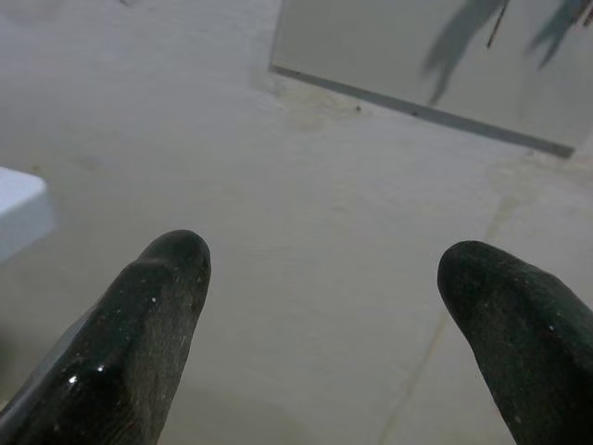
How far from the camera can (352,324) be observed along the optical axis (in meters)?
0.494

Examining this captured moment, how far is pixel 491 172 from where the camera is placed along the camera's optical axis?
36.0cm

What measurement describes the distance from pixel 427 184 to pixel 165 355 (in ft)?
1.126

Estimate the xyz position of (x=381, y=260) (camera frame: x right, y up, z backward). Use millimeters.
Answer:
(93, -44, -432)

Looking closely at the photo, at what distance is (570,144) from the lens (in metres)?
0.336

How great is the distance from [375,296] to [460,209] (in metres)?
0.148

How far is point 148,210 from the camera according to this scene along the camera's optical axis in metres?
0.437

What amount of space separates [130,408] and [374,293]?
1.381ft

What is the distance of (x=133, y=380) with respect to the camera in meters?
0.061

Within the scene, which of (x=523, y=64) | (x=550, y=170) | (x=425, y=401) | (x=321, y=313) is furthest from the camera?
(x=425, y=401)

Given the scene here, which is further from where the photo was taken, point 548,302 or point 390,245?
point 390,245

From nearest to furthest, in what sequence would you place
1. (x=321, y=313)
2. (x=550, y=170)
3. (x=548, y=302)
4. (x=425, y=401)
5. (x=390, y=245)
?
1. (x=548, y=302)
2. (x=550, y=170)
3. (x=390, y=245)
4. (x=321, y=313)
5. (x=425, y=401)

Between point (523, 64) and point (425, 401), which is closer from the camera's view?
point (523, 64)

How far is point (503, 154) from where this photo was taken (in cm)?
34.9

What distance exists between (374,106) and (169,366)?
306 mm

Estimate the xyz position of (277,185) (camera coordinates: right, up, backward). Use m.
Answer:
(-0.023, 0.037, -0.396)

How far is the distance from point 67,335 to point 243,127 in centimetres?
32.2

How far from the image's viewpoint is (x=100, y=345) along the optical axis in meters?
0.058

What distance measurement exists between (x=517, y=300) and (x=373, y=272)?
0.376m

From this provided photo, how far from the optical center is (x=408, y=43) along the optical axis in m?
0.303

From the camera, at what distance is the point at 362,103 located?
33.7 cm

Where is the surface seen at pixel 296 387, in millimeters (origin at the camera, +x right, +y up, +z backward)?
(-4, -255, -582)

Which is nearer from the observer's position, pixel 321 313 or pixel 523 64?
pixel 523 64
